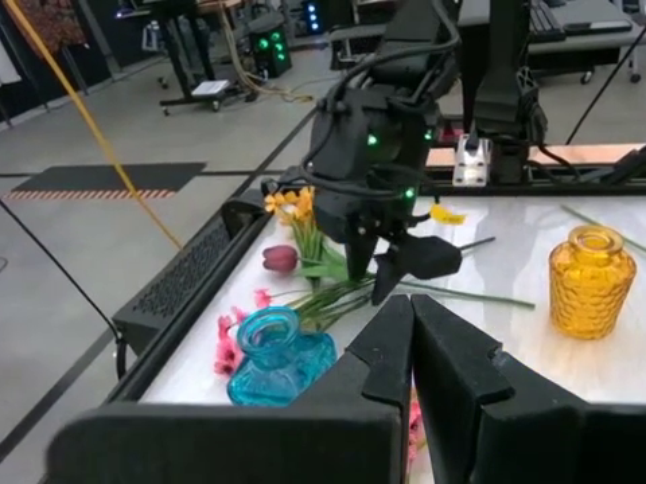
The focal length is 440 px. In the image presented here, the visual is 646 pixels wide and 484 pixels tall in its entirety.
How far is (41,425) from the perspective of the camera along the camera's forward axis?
1.669 metres

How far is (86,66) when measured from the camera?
5.648m

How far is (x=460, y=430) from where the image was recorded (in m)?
0.066

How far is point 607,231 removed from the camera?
0.363 metres

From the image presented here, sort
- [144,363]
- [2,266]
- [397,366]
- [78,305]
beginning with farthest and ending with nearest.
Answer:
[2,266]
[78,305]
[144,363]
[397,366]

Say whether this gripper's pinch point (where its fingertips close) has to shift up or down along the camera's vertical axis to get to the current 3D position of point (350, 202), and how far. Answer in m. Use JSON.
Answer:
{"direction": "up", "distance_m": 0.056}

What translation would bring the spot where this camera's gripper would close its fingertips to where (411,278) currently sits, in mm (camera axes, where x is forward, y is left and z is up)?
(410, -85, -24)

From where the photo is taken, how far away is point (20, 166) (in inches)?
160.10

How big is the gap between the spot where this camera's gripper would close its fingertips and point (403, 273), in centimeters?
33.4

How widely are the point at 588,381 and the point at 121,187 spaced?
3365 millimetres

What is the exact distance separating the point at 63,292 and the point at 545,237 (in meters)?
2.451

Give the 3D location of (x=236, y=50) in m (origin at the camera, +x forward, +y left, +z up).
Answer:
(4.685, 0.895, 2.007)

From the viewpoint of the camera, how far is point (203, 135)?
12.591 feet

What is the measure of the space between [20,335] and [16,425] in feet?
1.899

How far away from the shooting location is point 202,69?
4.722 meters

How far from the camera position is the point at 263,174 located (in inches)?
117.64

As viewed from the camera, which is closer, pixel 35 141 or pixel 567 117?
pixel 567 117

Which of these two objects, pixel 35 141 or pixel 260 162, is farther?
pixel 35 141

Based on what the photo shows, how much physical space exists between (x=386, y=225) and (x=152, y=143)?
3.873 metres

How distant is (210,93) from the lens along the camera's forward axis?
170.87 inches

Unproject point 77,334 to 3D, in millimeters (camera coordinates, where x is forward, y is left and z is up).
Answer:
(2061, 1092, -414)

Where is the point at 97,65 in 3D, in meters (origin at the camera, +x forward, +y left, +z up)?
(5.744, 2.790, 2.207)

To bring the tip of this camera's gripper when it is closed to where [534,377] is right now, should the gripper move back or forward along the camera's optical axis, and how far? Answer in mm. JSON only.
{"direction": "back", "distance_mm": 45}

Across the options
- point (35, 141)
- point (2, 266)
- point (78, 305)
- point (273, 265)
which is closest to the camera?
point (273, 265)

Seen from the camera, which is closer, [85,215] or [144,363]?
[144,363]

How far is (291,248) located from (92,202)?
3.008 m

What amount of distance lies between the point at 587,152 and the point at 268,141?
297.5 centimetres
